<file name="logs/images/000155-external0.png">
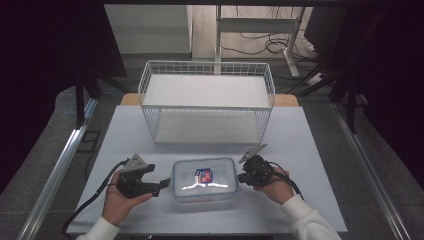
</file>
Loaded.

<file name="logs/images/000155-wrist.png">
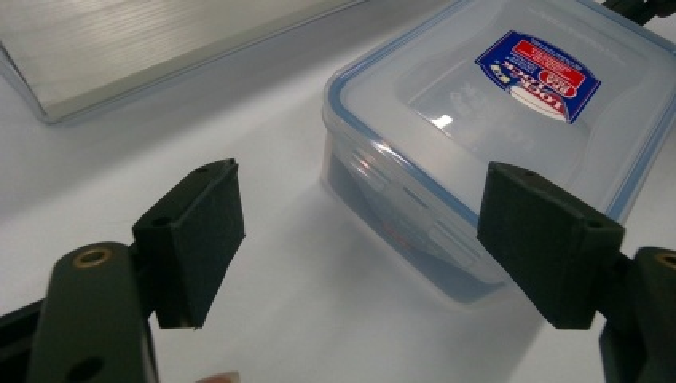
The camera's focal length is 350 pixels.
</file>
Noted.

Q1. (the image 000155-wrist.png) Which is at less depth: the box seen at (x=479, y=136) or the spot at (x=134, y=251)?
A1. spot at (x=134, y=251)

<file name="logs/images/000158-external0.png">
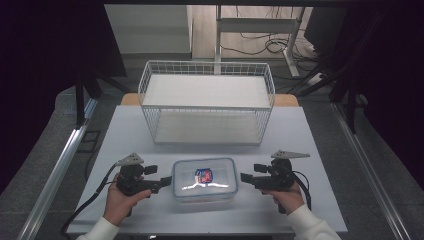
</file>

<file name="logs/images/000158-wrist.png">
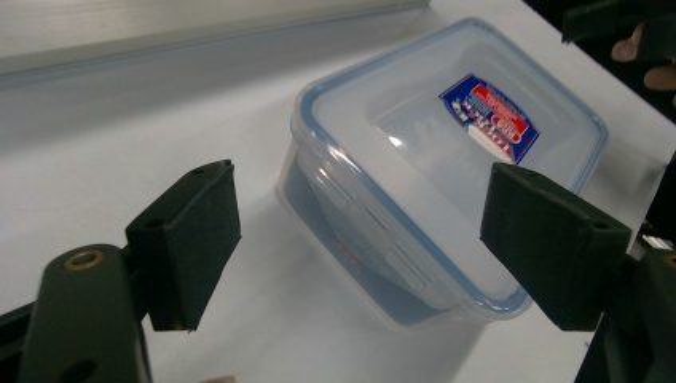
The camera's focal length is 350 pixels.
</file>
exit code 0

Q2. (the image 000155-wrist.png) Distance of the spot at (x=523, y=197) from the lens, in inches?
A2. 3.4

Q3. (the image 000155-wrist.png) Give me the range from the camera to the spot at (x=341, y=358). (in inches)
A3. 6.0

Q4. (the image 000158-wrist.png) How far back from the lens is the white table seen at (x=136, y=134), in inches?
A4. 7.2

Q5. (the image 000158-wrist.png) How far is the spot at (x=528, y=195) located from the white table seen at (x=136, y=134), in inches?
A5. 7.3

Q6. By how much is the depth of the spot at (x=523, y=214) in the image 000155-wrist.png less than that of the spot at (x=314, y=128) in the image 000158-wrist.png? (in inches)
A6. 2.1

